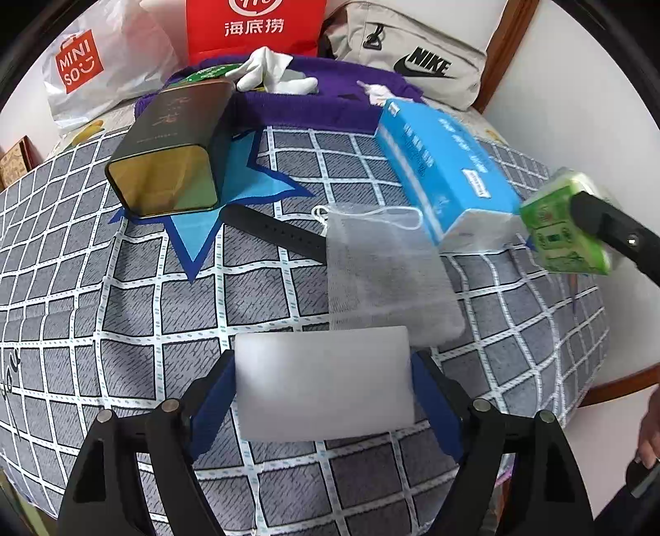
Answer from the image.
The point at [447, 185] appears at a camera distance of 5.9 inches.
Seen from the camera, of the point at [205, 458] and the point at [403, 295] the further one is the point at [403, 295].
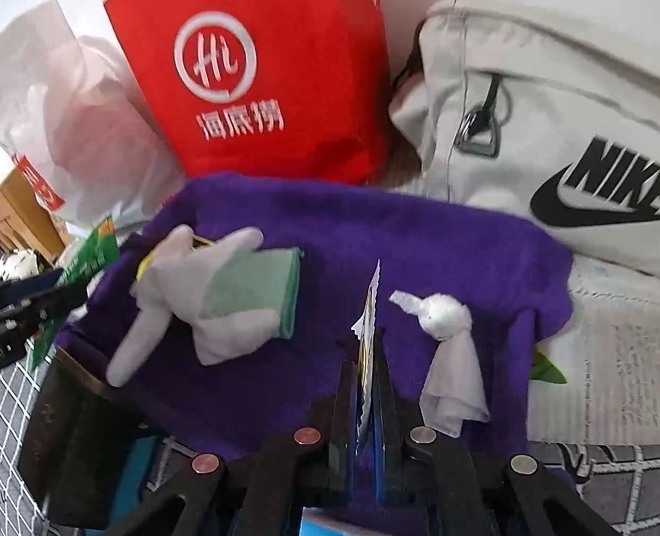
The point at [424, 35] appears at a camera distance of 7.7 inches.
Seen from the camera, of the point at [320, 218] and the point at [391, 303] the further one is the point at [320, 218].
